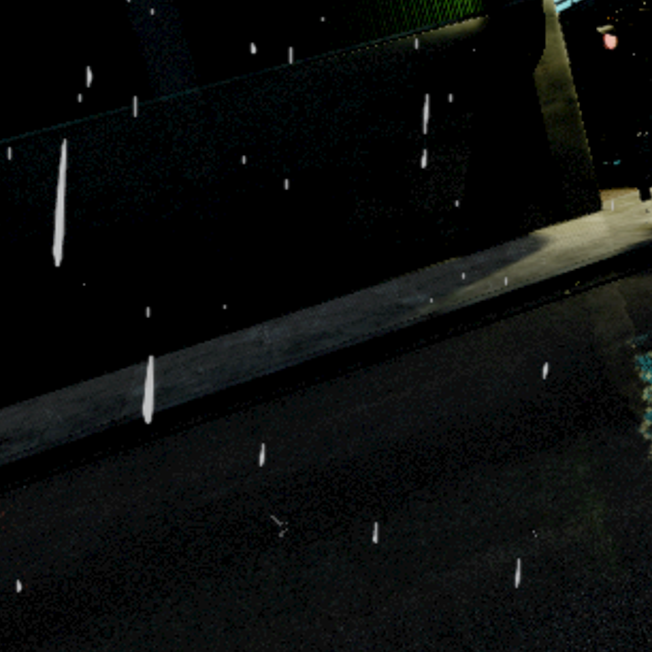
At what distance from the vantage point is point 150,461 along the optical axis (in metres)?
8.95

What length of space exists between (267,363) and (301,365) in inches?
32.8

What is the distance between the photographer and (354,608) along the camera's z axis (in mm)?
4902

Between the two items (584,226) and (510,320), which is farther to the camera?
(584,226)

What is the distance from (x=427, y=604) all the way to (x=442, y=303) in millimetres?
7191

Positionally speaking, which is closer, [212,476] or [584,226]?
[212,476]

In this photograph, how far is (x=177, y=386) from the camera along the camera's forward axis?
1117 cm

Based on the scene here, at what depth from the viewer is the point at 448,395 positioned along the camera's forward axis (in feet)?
26.8

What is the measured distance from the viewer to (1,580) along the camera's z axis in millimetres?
6883

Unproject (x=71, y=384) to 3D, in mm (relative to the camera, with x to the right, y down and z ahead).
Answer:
(-5170, 1131, 13856)

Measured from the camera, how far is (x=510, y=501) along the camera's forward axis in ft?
18.4

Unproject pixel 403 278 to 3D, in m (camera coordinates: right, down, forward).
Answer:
(1.65, -1.08, 14.63)

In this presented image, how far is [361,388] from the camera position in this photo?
930cm

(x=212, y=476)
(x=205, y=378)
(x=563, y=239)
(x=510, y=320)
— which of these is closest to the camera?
(x=212, y=476)

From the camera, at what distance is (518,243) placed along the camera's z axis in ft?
47.9

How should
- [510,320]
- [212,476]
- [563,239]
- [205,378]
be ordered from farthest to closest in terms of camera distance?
[563,239]
[205,378]
[510,320]
[212,476]

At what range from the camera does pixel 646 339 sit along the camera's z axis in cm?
806

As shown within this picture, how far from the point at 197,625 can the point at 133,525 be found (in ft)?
7.39

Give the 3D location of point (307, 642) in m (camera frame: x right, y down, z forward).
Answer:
(-0.13, 2.06, 4.71)

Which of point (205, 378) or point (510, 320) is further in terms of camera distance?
point (205, 378)

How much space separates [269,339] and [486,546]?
7.87m

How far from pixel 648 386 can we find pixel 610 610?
128 inches

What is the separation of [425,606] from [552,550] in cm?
97
